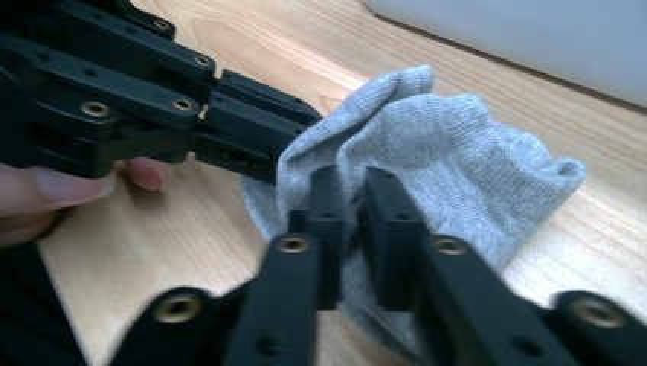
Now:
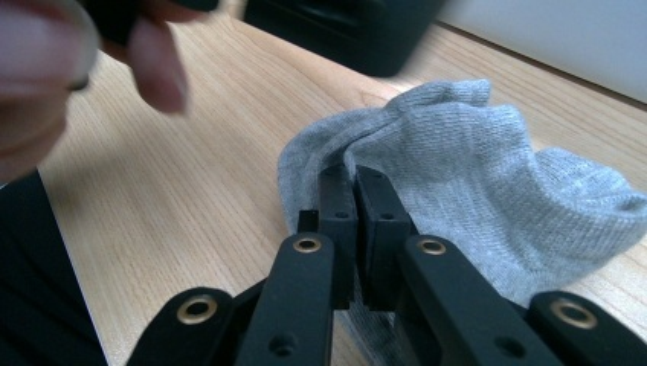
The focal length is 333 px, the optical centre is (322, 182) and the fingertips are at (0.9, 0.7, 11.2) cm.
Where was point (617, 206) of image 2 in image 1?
[559, 171]
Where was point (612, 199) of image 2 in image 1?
[557, 165]
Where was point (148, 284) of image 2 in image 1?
[128, 297]
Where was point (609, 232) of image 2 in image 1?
[562, 195]
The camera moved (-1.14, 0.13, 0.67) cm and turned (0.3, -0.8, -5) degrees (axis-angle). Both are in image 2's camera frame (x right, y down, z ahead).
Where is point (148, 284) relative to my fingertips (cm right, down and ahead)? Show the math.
Match in image 1: (128, 297)
Lens distortion: small
Without the rotation = (128, 297) rotated by (-0.3, 0.8, 5) degrees = (125, 281)
Parallax in x = 125 - 148 = -23 px
Pixels from centre = 125 - 322 = -197 px
Depth = (focal length * move right - pixels from centre * move ahead) / parallax = (333 * (-1.14) - (-197) * 0.67) / (-23) = (-379.62 - (-131.99)) / (-23) = -247.63 / (-23) = 10.8 cm
Right of the camera = (x - centre x) * depth / focal length = (148 - 322) * 10.8 / 333 = -5.6 cm
Down from the camera = (y - centre y) * depth / focal length = (284 - 182) * 10.8 / 333 = 3.3 cm
Offset = (right, down, depth) - fingertips = (-5.6, 3.3, 10.8) - (0.9, 0.7, 11.2) = (-6.5, 2.6, -0.4) cm
Between the fingers? no
